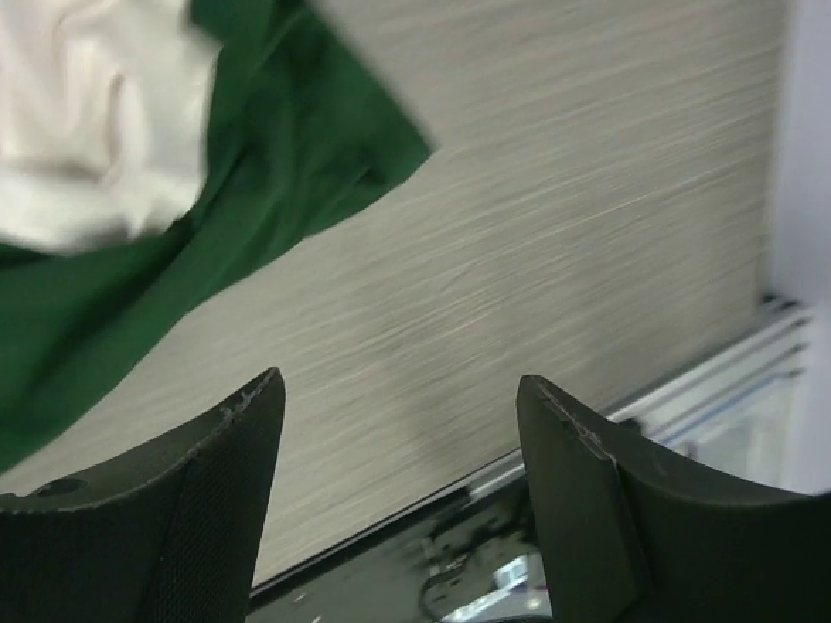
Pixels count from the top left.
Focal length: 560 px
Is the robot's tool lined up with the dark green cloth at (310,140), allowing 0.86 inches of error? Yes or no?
No
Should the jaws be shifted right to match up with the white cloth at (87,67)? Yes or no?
No
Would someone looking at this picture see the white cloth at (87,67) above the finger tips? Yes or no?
Yes
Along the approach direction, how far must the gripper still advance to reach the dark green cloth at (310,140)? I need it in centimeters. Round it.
14 centimeters
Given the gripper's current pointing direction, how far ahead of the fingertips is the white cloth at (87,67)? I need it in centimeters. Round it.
12 centimeters
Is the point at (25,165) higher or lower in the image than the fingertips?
Higher
